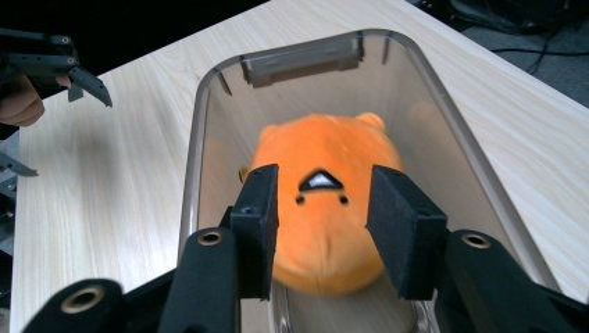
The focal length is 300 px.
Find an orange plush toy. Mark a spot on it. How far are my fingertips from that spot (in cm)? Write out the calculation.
Where the fingertips would meet: pixel (318, 189), depth ≈ 11.2 cm
Orange plush toy: pixel (325, 149), depth ≈ 20.0 cm
Ahead = object depth - fingertip depth = 20.0 - 11.2 = 8.8 cm
Right of the fingertips ≈ 1.2 cm
Down from the fingertips ≈ -2.0 cm
Distance = √(ahead² + right² + down²) = √(8.8² + 1.2² + (-2.0)²) = 9.1 cm
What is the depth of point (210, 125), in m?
0.213
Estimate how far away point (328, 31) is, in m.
0.458
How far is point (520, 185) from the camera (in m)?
0.279
